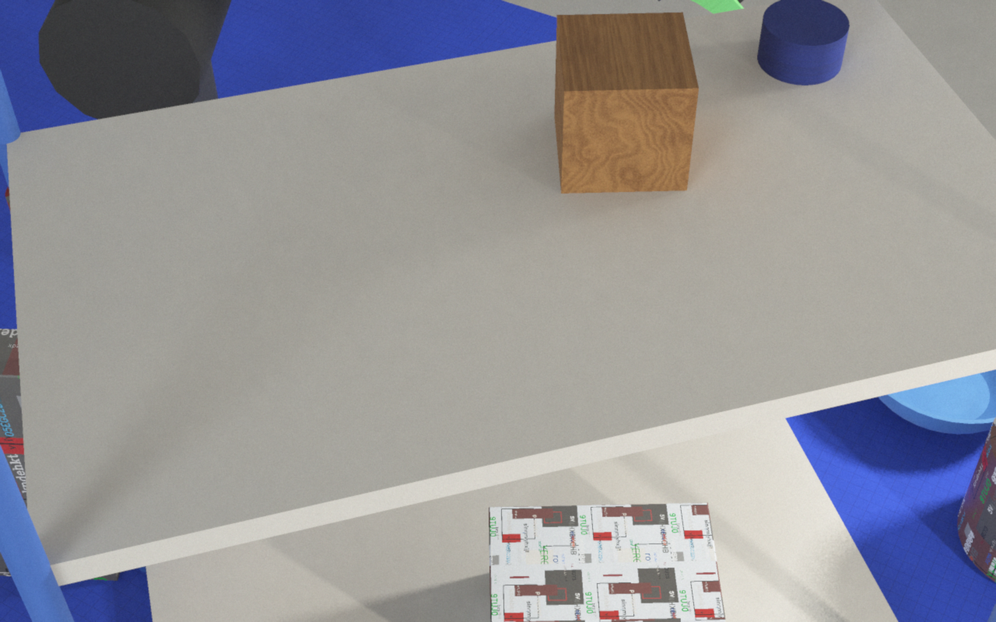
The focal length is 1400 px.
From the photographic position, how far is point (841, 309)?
21.04 inches

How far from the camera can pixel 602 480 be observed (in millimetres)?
876

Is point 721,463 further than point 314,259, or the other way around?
point 721,463

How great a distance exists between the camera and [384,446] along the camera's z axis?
0.489 metres

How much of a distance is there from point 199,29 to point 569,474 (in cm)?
36.9

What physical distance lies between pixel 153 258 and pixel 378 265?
0.090m

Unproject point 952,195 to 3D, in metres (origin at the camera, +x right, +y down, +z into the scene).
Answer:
(0.189, -0.048, 0.580)

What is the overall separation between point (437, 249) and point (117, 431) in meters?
0.145

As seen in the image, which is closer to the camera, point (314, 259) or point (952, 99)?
point (314, 259)

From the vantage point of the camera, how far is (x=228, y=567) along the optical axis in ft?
2.734

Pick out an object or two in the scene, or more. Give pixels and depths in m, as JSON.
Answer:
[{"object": "cylinder", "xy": [802, 41], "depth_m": 0.621}]

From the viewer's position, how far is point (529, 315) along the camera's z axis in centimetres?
53.4

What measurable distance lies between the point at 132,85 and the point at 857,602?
553mm

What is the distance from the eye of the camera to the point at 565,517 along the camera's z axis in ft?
2.548

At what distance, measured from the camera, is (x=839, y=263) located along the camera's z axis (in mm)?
552

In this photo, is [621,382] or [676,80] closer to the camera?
[621,382]

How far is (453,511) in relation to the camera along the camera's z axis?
0.860 metres

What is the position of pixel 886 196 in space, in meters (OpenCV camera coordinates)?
(0.162, -0.048, 0.580)
